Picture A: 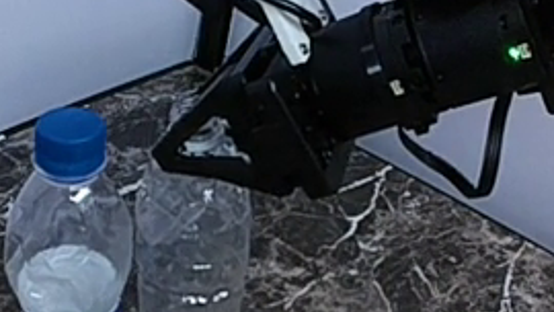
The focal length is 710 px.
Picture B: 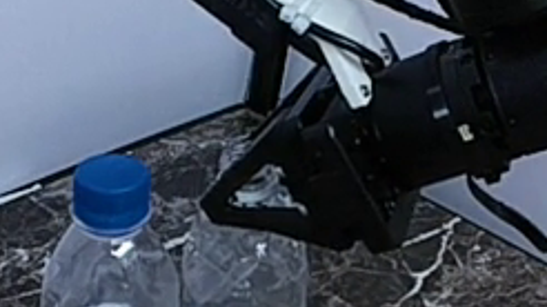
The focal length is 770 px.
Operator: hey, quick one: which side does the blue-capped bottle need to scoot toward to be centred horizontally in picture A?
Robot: Right
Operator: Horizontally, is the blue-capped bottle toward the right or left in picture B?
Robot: Left
